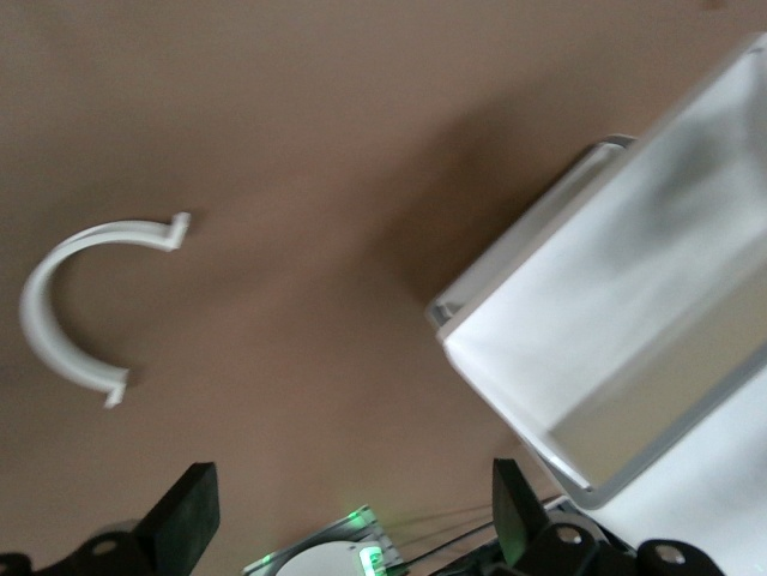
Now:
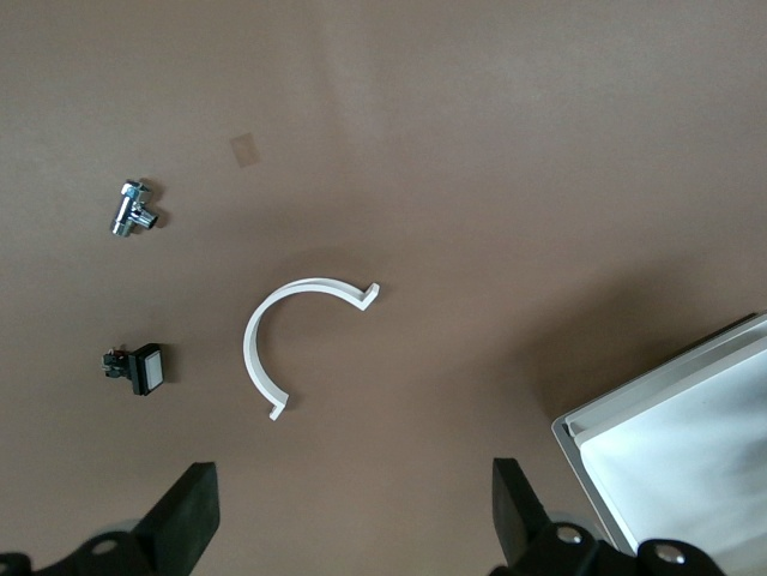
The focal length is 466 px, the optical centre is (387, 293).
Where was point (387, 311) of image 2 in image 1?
[206, 242]
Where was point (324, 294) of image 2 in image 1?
[117, 243]
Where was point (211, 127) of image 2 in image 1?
out of view
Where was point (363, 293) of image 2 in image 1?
[168, 228]
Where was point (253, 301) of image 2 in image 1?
[24, 276]
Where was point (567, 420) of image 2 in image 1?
[439, 302]
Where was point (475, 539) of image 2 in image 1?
[382, 439]
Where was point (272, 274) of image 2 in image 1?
[35, 235]
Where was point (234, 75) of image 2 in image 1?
out of view
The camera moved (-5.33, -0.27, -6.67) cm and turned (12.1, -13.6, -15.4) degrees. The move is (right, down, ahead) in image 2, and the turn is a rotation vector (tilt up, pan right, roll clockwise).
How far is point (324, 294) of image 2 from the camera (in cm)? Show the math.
In image 1: (117, 243)
Lens distortion: small
Corrected for the turn = (117, 243) rotated by (-12.1, 13.6, 15.4) degrees = (258, 292)
Parallax in x = 258 - 324 = -66 px
Pixels from centre = 258 - 387 = -129 px
Depth = (focal length × move right - pixels from centre × move ahead) / parallax = (466 × (-5.33) - (-129) × (-6.67)) / (-66) = (-2483.78 - 860.43) / (-66) = -3344.21 / (-66) = 50.7 cm
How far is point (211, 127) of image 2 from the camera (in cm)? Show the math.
In image 1: out of view, so can't triangulate
Estimated depth ≈ 45.4 cm
